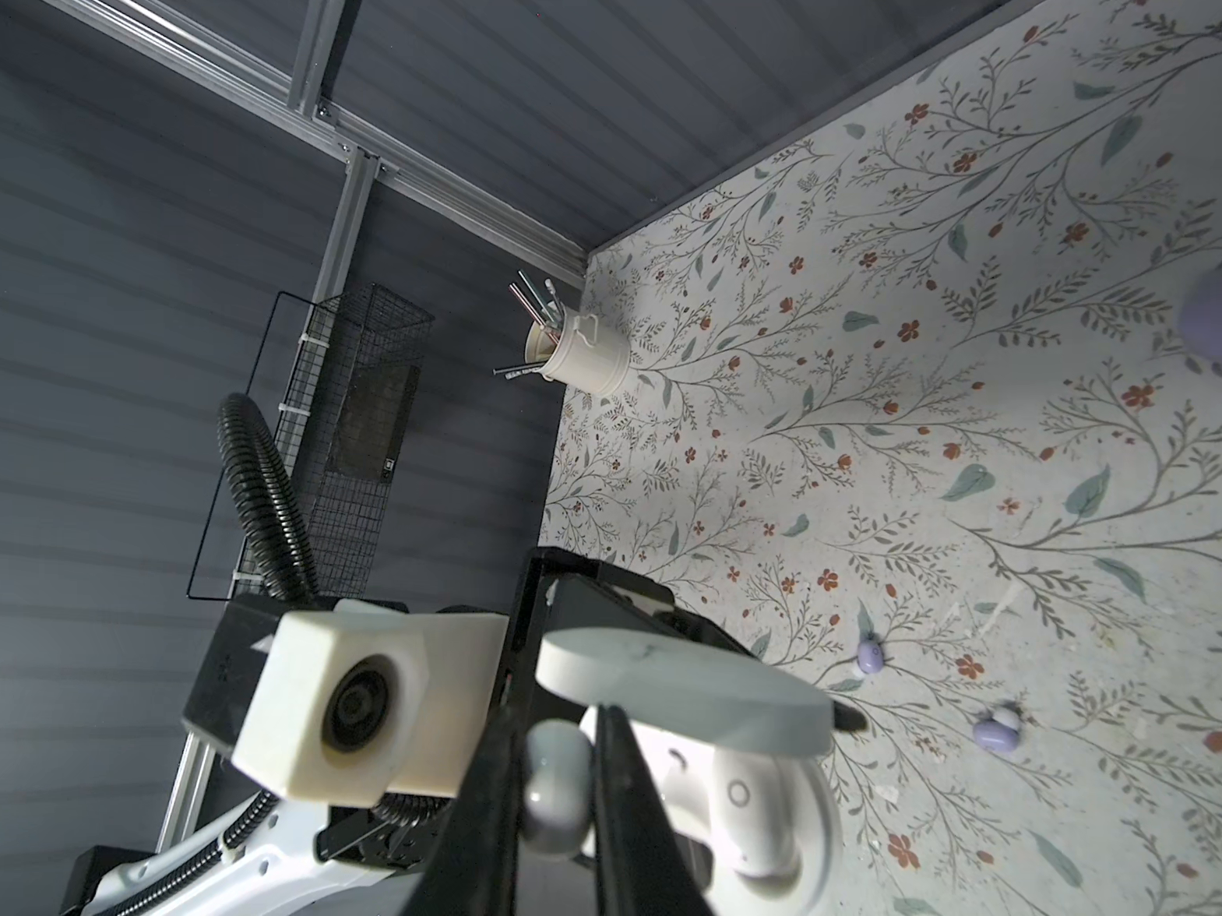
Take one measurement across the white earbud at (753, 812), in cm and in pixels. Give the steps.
True size ≈ 1.5 cm
Edge pixels: (710, 814), (791, 812)
Size in pixels = √((791 - 710)² + (814 - 812)²) = 81 px
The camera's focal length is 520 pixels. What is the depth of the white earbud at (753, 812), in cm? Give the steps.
Distance from the camera = focal length × true size / size in pixels = 520 × 1.5 / 81 = 9.6 cm
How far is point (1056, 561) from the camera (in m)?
0.321
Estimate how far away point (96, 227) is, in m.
0.568
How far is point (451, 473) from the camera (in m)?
0.794
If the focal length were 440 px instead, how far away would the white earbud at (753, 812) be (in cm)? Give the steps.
Distance from the camera = focal length × true size / size in pixels = 440 × 1.5 / 81 = 8.1 cm
